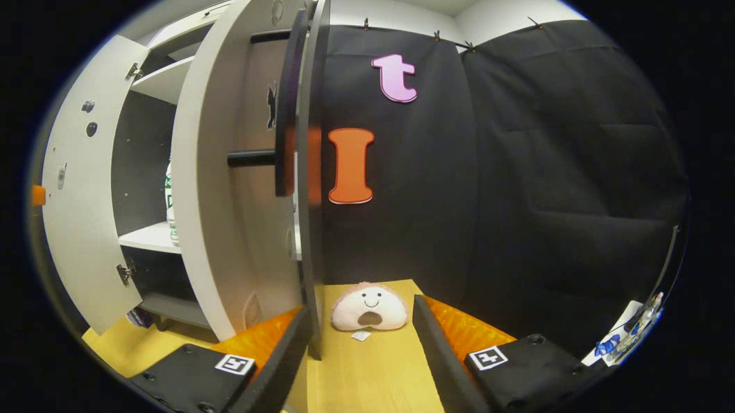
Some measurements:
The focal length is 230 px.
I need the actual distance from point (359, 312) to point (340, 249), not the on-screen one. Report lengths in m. 0.371 m
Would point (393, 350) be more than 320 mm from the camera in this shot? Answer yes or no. yes
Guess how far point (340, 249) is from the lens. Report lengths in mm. 880 mm
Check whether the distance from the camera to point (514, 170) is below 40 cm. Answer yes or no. no
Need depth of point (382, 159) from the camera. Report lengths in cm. 85.8 cm
